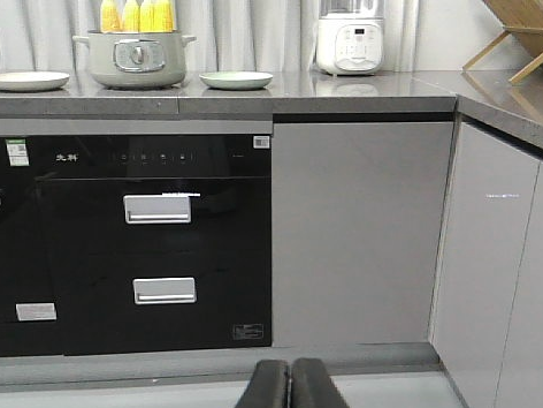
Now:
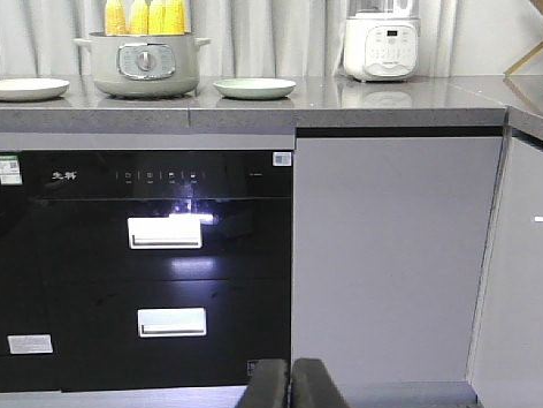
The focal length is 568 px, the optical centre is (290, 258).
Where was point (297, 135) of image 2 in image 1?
[274, 121]
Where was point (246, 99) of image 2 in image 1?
[229, 89]
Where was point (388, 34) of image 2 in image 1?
[356, 32]
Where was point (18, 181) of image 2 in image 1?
[26, 162]
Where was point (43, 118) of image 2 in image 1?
[48, 106]
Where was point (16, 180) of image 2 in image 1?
[24, 161]
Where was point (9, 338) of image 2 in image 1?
[17, 306]
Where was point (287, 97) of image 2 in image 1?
[265, 88]
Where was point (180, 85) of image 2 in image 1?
[169, 77]
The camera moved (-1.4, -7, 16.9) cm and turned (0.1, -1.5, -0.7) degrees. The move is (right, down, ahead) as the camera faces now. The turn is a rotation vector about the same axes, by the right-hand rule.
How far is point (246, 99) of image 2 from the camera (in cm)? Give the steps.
In image 1: (229, 89)
Lens distortion: small
Corrected for the turn = (229, 89) rotated by (-0.1, 1.5, 0.7) degrees = (246, 90)
Disparity in y = 90 − 99 = -9 px, too small to triangulate
Depth by eye ≈ 130.2 cm
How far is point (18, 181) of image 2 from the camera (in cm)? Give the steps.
In image 1: (26, 162)
Lens distortion: small
Corrected for the turn = (26, 162) rotated by (-0.1, 1.5, 0.7) degrees = (45, 161)
Disparity in x = 45 − 18 = 27 px
Pixels from centre = 45 − 290 = -245 px
Depth = (focal length × move right − pixels from centre × move ahead) / disparity = (568 × (-1.4) − (-245) × 16.9) / 27 = (-795.2 − (-4140.5)) / 27 = 3345.3 / 27 = 123.9 cm
